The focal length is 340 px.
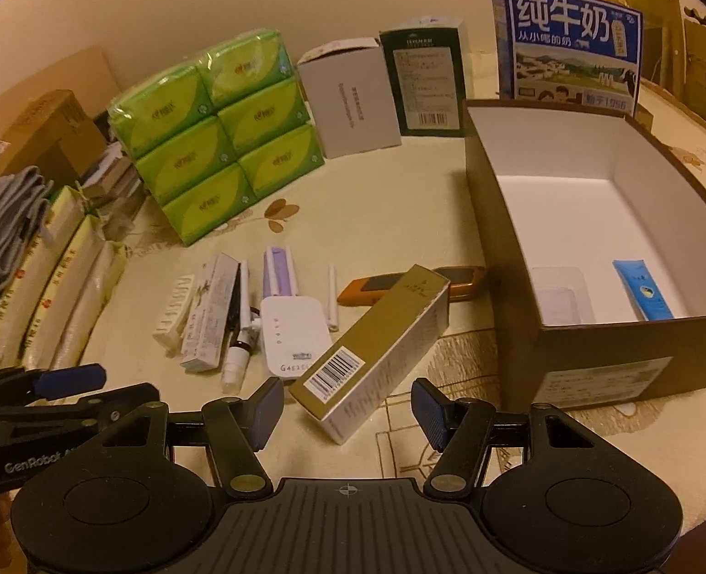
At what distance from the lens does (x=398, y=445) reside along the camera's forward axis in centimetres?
23.5

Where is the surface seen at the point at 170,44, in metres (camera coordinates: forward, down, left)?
(0.899, -0.917, 0.668)

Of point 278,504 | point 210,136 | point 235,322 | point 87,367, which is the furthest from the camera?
point 210,136

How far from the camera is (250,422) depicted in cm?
8.7

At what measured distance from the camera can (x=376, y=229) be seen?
1.343 ft

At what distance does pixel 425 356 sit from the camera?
11.17 inches

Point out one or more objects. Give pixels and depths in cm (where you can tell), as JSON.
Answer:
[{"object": "table", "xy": [393, 216], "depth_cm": 42.0}, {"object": "brown box", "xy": [591, 352], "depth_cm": 15.4}, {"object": "clear flat tray", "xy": [559, 296]}, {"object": "white router", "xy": [293, 330], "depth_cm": 27.7}, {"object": "blue tube", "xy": [644, 292]}, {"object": "purple case", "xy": [279, 270], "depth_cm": 36.5}]

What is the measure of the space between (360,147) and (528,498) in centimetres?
57.4

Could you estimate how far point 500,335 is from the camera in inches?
10.04

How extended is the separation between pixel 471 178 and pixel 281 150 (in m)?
0.29

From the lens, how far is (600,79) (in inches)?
13.10

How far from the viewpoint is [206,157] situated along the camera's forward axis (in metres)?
0.43

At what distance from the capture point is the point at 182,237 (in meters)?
0.47

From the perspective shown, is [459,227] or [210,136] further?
[210,136]

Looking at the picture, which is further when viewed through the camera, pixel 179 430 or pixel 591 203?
pixel 591 203

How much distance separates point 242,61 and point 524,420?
503mm

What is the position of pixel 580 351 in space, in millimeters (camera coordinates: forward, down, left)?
(154, 33, -124)

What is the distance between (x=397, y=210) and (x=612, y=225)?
28.4 centimetres
